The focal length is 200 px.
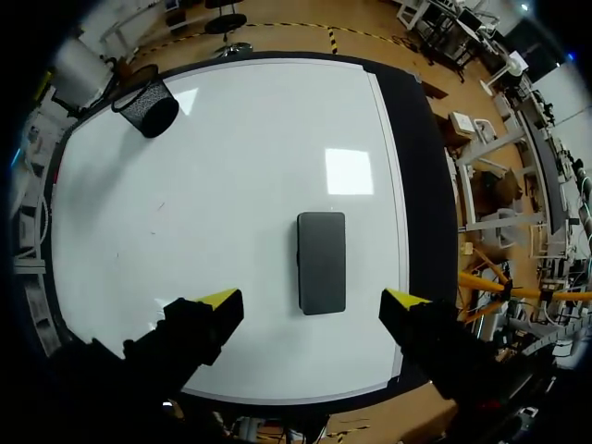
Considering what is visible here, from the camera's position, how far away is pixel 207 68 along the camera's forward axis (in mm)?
244

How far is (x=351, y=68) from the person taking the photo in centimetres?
27.5

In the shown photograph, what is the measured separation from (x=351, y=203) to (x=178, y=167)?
24.6 cm

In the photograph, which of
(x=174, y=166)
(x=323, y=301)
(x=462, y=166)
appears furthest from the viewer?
(x=462, y=166)

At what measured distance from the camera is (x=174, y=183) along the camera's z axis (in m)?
0.221

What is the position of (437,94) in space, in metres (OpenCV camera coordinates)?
(0.892, -0.879, 0.902)

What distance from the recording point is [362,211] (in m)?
0.245

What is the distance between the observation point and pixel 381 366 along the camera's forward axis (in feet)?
0.741

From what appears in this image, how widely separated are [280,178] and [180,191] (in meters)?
0.139

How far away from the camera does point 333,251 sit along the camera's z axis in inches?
7.54

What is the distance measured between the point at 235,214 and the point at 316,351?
208 millimetres

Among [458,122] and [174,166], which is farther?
[458,122]

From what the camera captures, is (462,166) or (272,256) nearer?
(272,256)

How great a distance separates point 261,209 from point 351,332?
0.654ft

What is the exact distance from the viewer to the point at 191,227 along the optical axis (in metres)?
0.219

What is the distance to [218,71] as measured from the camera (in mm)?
246

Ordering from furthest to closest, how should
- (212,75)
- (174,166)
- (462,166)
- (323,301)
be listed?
(462,166), (212,75), (174,166), (323,301)

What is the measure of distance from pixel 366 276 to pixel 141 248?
0.320 m

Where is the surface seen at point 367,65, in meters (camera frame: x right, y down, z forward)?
(0.120, -0.315, 0.283)

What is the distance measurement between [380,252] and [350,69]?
0.326 meters

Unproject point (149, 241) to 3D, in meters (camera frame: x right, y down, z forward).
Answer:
(-0.224, 0.028, 0.208)

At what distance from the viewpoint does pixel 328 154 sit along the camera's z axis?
248 millimetres
